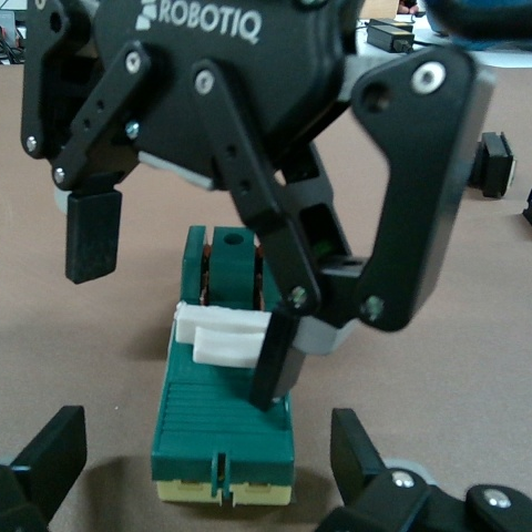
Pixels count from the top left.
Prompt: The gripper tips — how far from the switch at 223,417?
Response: About 35 millimeters.

